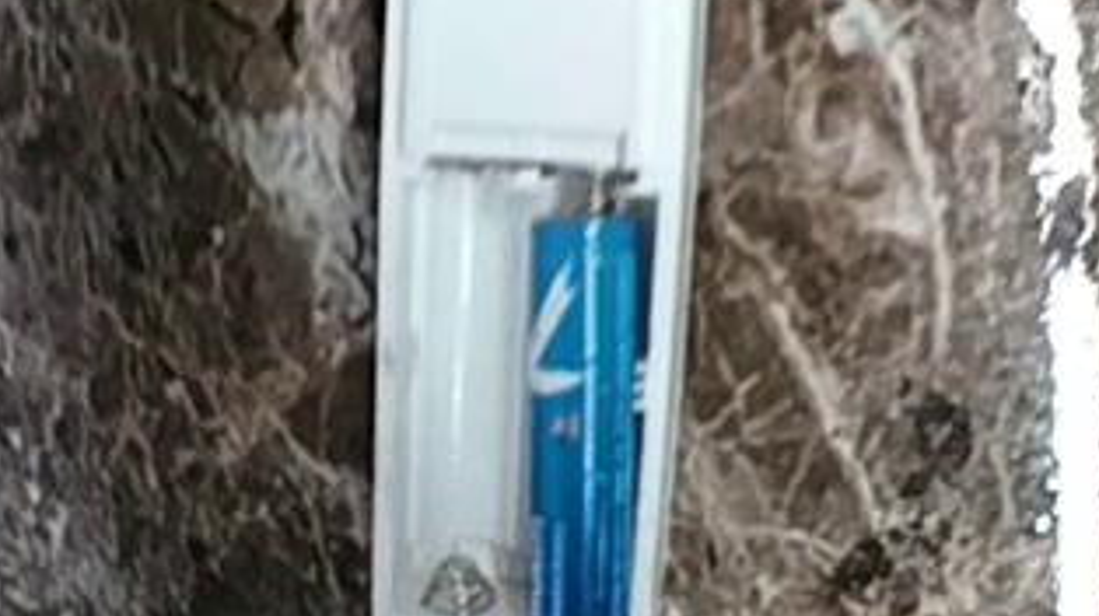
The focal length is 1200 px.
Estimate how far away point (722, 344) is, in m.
0.134
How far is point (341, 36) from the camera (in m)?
0.135
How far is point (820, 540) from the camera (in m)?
0.136
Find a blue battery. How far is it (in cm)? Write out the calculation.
Position in the image: (589, 260)
Opposite edges: (530, 433), (639, 437)
Size in pixels = sqrt((639 - 530)**2 + (437 - 433)**2) = 109 px
Real size ~ 1.0 cm
Depth = focal length * real size / size in pixels = 1200 * 1.0 / 109 = 11.0 cm
